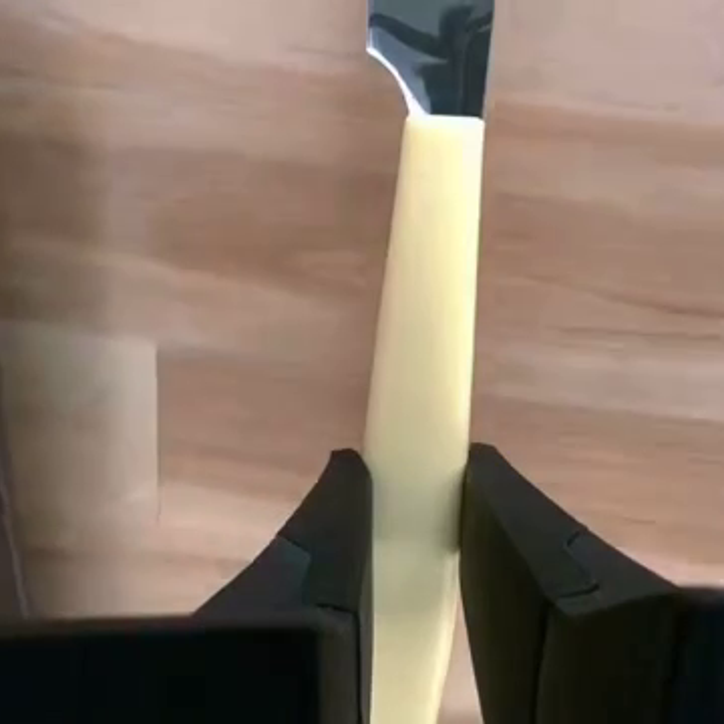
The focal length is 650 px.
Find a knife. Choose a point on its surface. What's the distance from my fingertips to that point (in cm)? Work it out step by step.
Where the fingertips would meet: at (409, 476), depth ≈ 10.9 cm
Knife: at (429, 33), depth ≈ 9.5 cm
Forward = object depth − fingertip depth = 9.5 − 10.9 = -1.4 cm
Right of the fingertips ≈ 0.2 cm
Down from the fingertips ≈ -6.7 cm
Straight-line distance = √(forward² + right² + down²) = √((-1.4)² + 0.2² + (-6.7)²) = 6.8 cm
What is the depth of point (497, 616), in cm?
7.5
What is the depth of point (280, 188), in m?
0.112
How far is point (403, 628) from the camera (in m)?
0.094
